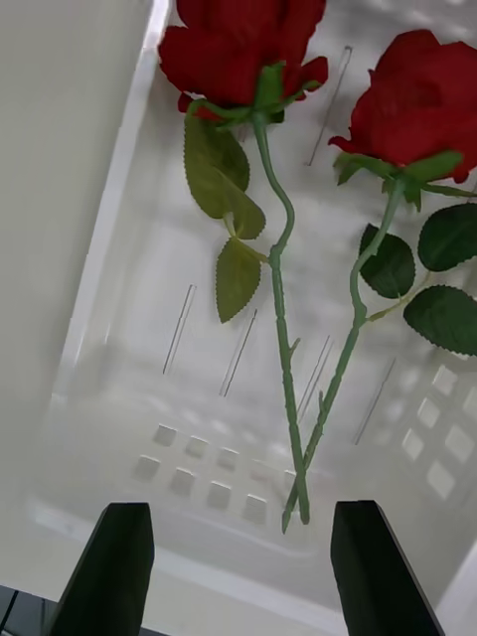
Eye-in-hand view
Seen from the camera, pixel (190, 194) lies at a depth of 27.8 centimeters.
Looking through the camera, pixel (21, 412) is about 33.1 centimeters away.
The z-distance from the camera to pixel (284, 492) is 27.7 centimeters.
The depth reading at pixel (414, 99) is 19.2 centimeters.
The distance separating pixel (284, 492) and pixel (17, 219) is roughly 28.5 centimeters.
